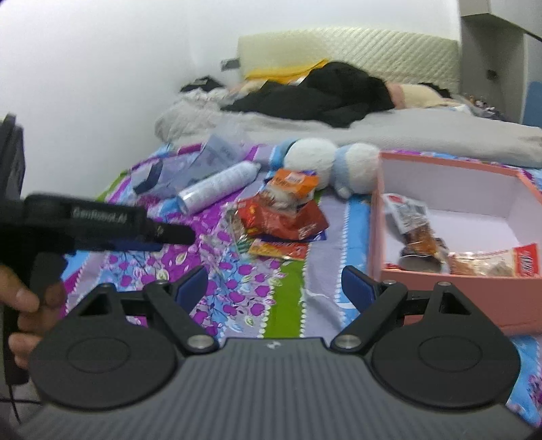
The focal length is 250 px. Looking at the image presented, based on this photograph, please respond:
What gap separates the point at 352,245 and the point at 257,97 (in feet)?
2.286

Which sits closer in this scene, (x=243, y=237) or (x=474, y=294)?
(x=474, y=294)

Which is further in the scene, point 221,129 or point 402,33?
point 402,33

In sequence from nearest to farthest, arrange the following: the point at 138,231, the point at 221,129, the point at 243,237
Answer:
the point at 138,231 → the point at 243,237 → the point at 221,129

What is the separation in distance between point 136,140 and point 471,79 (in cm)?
258.1

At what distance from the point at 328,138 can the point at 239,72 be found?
1.623 m

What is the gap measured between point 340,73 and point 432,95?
21.18 inches

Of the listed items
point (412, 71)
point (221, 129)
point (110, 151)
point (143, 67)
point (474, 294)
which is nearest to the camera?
point (474, 294)

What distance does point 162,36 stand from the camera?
4.631 feet

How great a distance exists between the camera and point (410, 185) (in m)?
0.445

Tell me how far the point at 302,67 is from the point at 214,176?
1.493 meters

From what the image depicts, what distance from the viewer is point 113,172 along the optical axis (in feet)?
4.009

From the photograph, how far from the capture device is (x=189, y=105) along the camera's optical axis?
3.249ft

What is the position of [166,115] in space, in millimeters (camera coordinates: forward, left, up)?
(1056, 519, 440)

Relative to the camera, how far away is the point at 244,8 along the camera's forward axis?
62.12 inches

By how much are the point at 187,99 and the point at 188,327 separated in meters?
1.945

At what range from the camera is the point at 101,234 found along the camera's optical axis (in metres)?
0.135

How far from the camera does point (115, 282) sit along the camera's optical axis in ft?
1.168

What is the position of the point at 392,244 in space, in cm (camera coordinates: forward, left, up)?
(39.0, -19.7, -6.0)

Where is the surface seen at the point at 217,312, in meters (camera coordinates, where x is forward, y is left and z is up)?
(0.296, 0.074, -0.133)

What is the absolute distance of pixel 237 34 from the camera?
1.721 metres

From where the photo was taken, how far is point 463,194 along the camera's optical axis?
408mm
